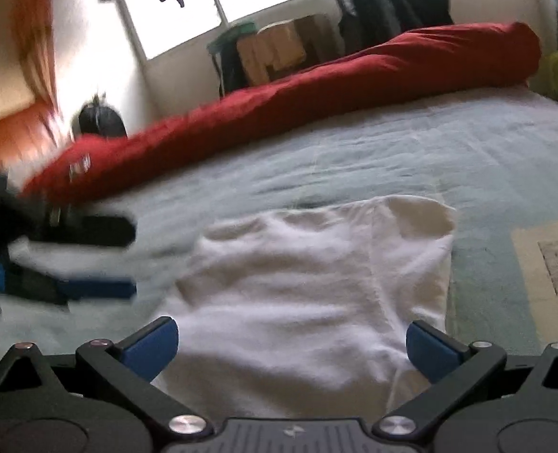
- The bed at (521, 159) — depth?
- Roughly 12.9 in.
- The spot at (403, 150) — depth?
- Roughly 18.2 in.
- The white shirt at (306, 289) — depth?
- Roughly 9.5 in.
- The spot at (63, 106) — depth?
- Roughly 69.8 in.
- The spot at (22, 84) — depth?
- Roughly 58.0 in.
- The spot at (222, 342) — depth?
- Roughly 8.8 in.
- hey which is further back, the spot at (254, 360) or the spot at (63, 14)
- The spot at (63, 14).
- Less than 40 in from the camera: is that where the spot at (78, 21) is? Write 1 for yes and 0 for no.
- 0
